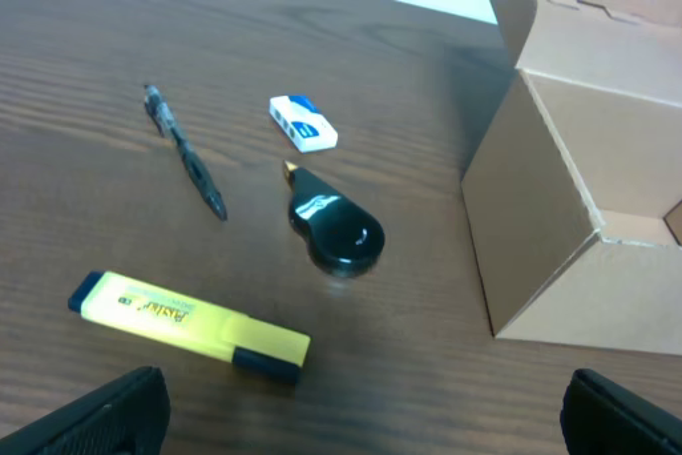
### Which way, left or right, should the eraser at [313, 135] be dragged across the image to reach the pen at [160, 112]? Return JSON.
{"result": "left"}

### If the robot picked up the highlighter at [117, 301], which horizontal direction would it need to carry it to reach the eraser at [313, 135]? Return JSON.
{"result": "right"}

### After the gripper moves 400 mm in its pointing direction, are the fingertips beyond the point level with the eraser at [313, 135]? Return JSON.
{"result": true}

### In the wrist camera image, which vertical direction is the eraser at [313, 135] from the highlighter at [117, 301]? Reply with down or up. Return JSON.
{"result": "up"}

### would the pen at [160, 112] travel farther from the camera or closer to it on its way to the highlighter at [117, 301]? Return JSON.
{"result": "closer"}

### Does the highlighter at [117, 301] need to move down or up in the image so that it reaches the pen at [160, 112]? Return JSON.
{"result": "up"}

